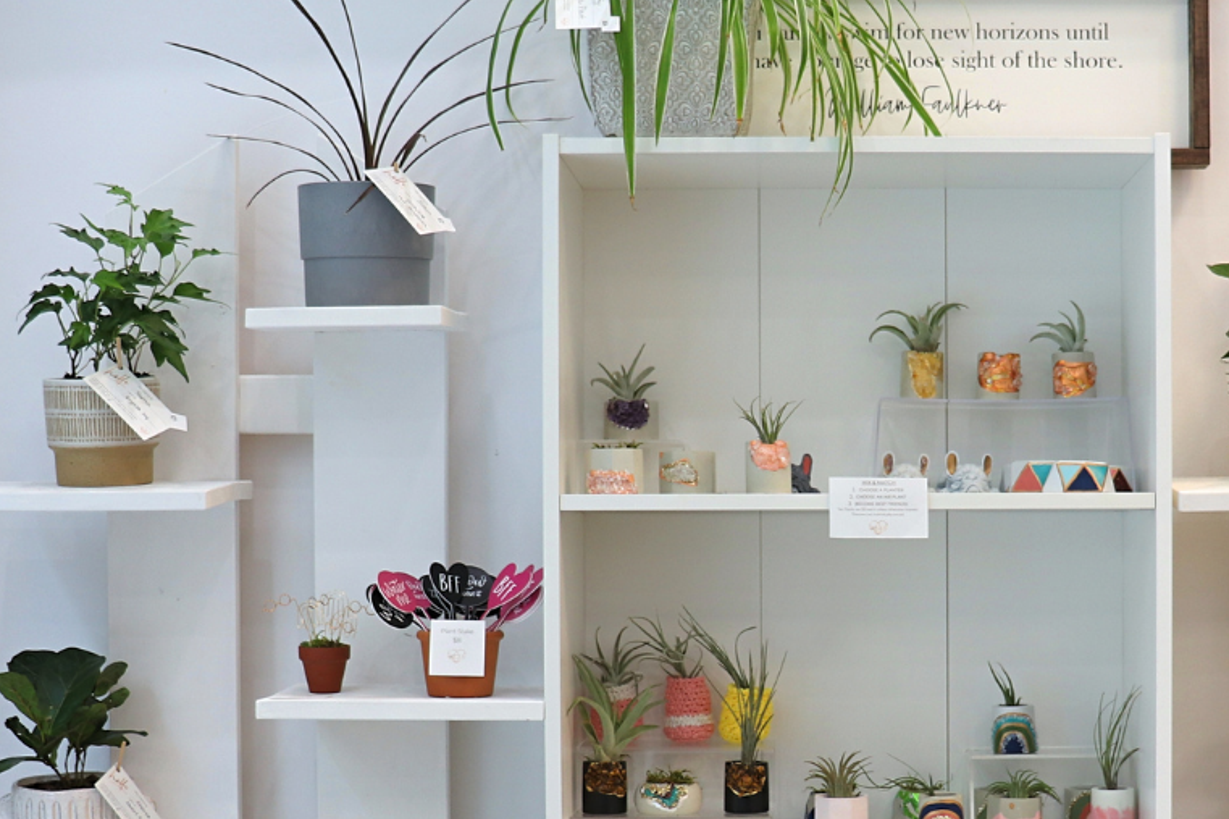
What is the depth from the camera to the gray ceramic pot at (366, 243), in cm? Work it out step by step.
Opposite edges: (299, 240), (435, 240)
Real size parallel to the image plane: about 17.1 cm
Size in the image = 435 - 299 = 136 px
Focal length: about 1650 px
Distance = focal length * real size / size in the image = 1650 * 17.1 / 136 = 207.5 cm
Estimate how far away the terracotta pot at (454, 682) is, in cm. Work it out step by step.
Opposite edges: (416, 637), (503, 637)
Real size parallel to the image plane: about 11.0 cm
Size in the image = 503 - 416 = 87 px
Distance = focal length * real size / size in the image = 1650 * 11.0 / 87 = 208.6 cm
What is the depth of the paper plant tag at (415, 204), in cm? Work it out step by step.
Opposite edges: (378, 168), (440, 232)
Real size parallel to the image plane: about 11.1 cm
Size in the image = sqrt((440 - 378)^2 + (232 - 168)^2) = 89 px
Distance = focal length * real size / size in the image = 1650 * 11.1 / 89 = 205.8 cm
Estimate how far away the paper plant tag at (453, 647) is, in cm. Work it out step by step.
Opposite edges: (459, 619), (459, 676)
Real size parallel to the image plane: about 7.2 cm
Size in the image = 676 - 619 = 57 px
Distance = focal length * real size / size in the image = 1650 * 7.2 / 57 = 208.4 cm
